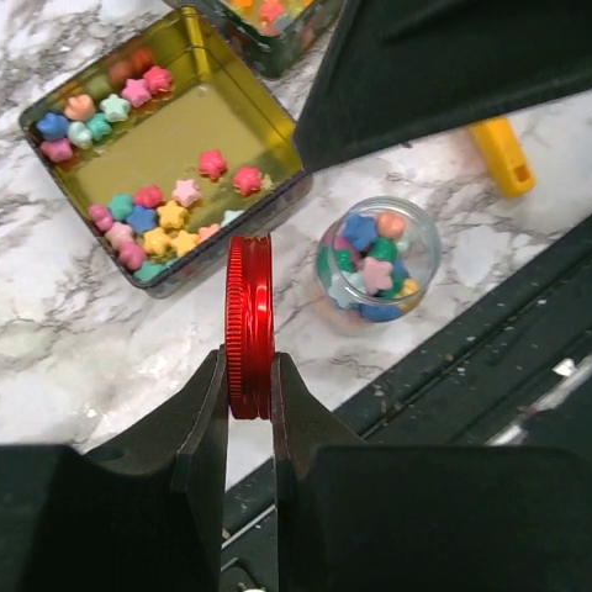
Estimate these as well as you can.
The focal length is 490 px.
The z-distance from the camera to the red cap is 144 millimetres.
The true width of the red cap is 13 millimetres.
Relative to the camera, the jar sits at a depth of 305 millimetres.
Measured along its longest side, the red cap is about 55 millimetres.
